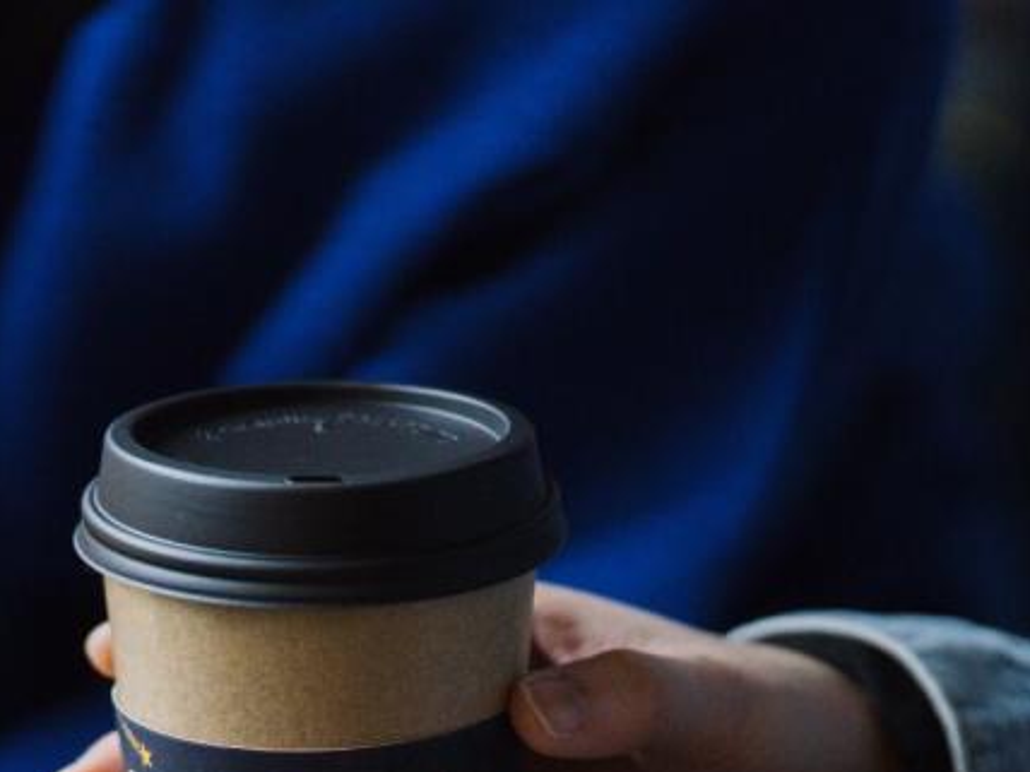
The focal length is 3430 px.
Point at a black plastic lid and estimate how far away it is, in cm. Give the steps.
Location: (318, 496)
Edges: (83, 501), (559, 496)
Size in the image = √((559 − 83)² + (501 − 496)²) = 476 px
Real size ≈ 8.6 cm
Depth = focal length × real size / size in the image = 3430 × 8.6 / 476 = 62.0 cm
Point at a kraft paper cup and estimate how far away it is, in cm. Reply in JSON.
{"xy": [321, 722], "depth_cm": 62.9}
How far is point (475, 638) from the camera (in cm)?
63.5
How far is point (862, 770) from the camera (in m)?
0.732
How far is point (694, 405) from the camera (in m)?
0.840
